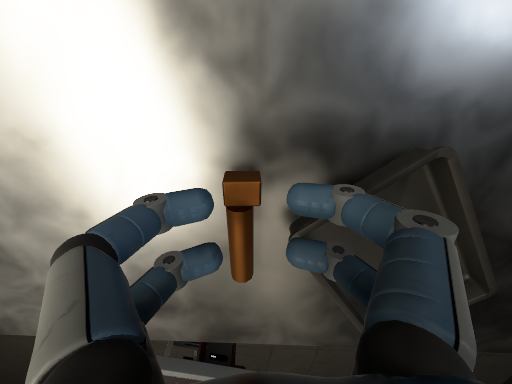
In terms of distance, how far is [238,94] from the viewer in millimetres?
145

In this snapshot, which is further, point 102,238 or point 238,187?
point 238,187

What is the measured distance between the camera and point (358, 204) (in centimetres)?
8.9

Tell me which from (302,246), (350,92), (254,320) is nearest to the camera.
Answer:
(302,246)

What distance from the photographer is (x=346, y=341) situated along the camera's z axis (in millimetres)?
270

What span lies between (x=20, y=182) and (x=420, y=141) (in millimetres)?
326

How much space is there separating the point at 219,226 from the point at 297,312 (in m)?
0.15

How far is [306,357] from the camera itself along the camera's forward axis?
5.977ft

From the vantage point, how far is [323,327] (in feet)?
0.84

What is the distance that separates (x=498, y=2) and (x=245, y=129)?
0.18 metres

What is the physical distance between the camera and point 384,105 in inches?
5.98

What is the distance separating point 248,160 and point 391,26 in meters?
0.13

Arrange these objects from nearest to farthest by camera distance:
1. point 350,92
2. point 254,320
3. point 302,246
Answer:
point 302,246, point 350,92, point 254,320

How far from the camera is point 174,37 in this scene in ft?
0.43

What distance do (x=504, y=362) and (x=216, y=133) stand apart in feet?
11.49

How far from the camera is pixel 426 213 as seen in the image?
0.08 m

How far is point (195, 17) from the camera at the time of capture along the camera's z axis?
0.13m

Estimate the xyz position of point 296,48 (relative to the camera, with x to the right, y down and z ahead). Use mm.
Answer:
(27, -95, 135)

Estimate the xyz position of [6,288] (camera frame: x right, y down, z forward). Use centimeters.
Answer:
(-25.8, 10.0, 21.1)

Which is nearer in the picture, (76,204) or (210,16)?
(210,16)

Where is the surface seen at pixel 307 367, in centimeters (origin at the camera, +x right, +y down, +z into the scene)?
(47.8, 162.9, 188.9)

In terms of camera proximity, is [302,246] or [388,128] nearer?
[302,246]

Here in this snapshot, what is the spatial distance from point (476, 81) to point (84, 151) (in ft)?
0.97
